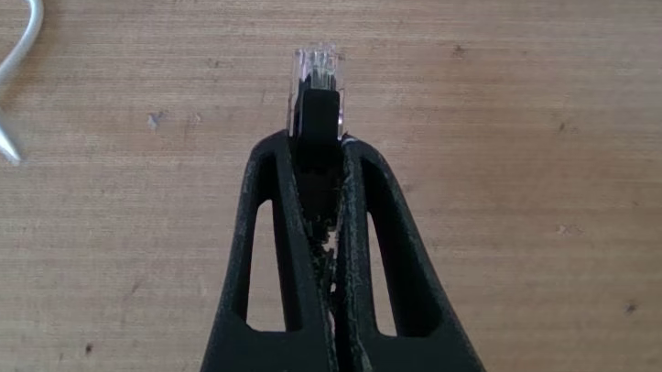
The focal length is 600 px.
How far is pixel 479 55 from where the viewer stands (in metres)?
0.173

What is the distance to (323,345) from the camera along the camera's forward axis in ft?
0.274

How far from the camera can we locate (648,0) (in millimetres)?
183

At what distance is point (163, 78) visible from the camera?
0.533ft

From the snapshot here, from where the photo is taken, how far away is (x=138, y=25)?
0.166 metres

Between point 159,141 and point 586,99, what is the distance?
11.8 cm

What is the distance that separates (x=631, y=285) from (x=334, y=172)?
8.8cm

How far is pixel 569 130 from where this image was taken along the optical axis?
170 mm

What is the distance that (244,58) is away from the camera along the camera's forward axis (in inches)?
6.56

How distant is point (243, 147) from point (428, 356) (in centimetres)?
9.2

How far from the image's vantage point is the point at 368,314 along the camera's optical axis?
8.9cm

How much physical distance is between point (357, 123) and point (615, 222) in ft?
0.236

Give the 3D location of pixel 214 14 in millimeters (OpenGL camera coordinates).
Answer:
(-34, 50, -169)

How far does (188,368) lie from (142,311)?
18mm

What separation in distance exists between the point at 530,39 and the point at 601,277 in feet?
0.223

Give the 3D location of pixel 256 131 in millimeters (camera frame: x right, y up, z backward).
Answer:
(-21, 15, -161)

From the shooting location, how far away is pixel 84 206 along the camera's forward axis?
0.498 feet

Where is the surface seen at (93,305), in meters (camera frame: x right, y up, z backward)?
(-0.061, -0.031, -0.146)
